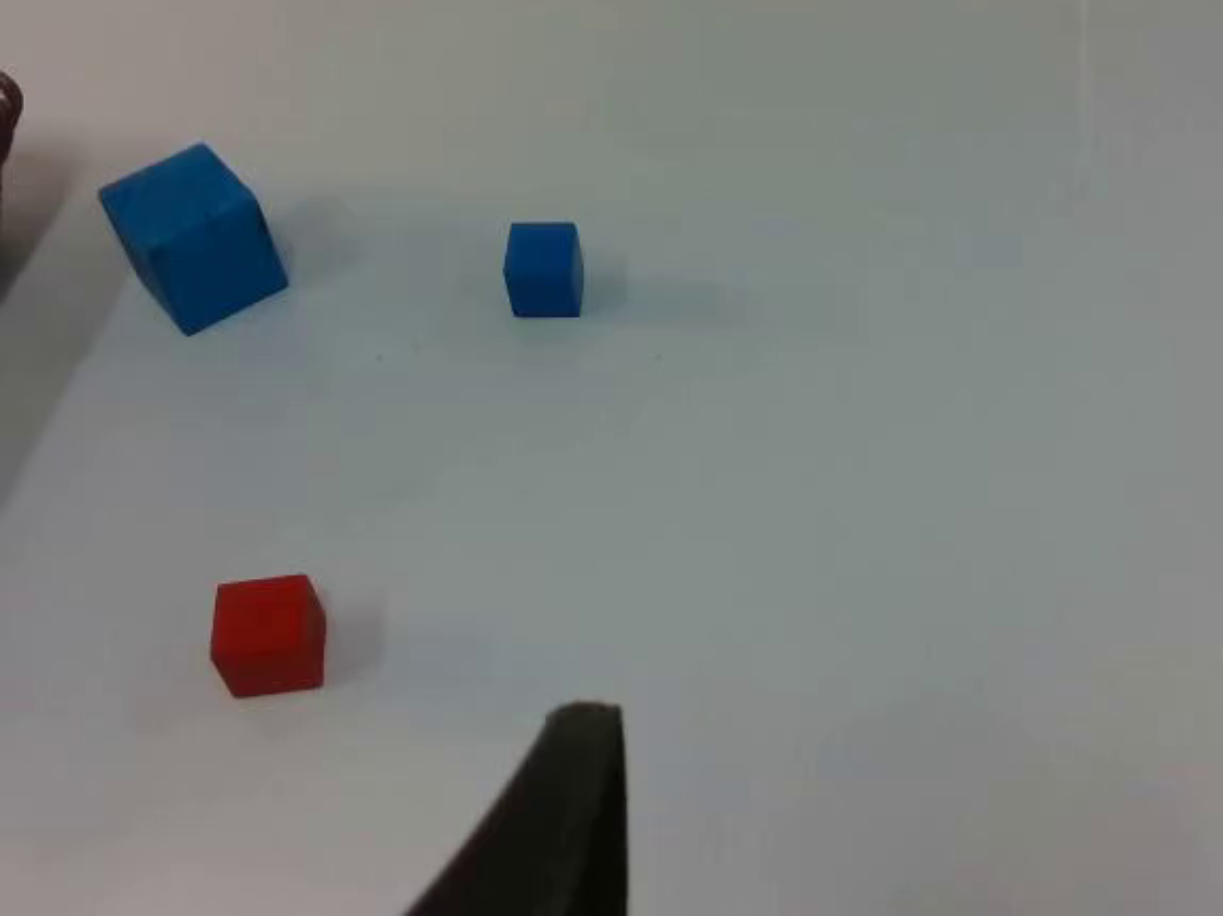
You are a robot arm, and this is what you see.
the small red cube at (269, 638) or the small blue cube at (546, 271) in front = The small red cube
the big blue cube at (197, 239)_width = 5.6 centimetres
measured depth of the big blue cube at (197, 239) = 52.7 centimetres
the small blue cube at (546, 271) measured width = 3.3 centimetres
